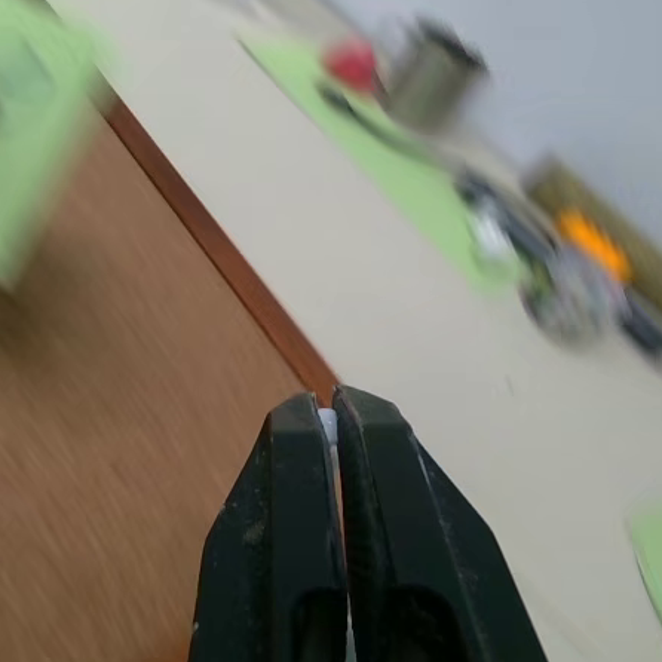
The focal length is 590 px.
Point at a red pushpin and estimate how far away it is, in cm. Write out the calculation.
Position in the image: (346, 60)
Endpoints: (322, 61), (374, 67)
Size in pixels = sqrt((374 - 322)**2 + (67 - 61)**2) = 52 px
Physical size ~ 4.7 cm
Distance = focal length * physical size / size in pixels = 590 * 4.7 / 52 = 53.3 cm
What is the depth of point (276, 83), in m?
0.474
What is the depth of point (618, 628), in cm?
26.9
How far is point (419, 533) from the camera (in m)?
0.064
